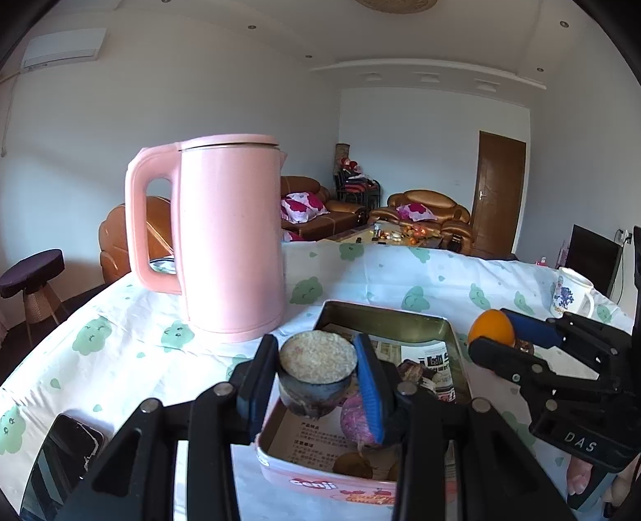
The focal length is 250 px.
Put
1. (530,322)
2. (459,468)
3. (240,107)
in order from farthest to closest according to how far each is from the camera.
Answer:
(240,107) → (530,322) → (459,468)

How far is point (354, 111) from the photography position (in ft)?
13.724

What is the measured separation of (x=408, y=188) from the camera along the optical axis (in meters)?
4.084

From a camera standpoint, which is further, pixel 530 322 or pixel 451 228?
pixel 451 228

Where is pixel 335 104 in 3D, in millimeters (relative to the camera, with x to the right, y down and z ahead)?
(304, -2970, 4130)

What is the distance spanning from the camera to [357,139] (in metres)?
4.315

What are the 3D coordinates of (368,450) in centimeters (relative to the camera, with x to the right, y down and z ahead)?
(3.8, 14.3, 14.9)

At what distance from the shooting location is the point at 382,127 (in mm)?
4020

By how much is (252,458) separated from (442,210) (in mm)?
3964

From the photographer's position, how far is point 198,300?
258 millimetres

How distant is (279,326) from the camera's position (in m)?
0.311

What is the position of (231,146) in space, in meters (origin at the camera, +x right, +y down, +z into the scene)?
(-0.084, -0.111, 0.214)

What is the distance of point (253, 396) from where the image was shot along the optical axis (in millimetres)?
71

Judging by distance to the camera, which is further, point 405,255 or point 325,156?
point 325,156

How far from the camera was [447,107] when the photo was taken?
11.013 feet

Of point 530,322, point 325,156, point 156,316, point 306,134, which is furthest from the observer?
point 325,156

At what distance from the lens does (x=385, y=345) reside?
27.9cm

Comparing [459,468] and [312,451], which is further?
[312,451]

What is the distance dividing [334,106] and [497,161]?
307.1 centimetres

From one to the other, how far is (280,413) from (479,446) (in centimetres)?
16.8

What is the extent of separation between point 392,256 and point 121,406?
17.72 inches

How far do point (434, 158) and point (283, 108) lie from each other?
2.553 metres

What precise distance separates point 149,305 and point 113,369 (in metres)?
0.123
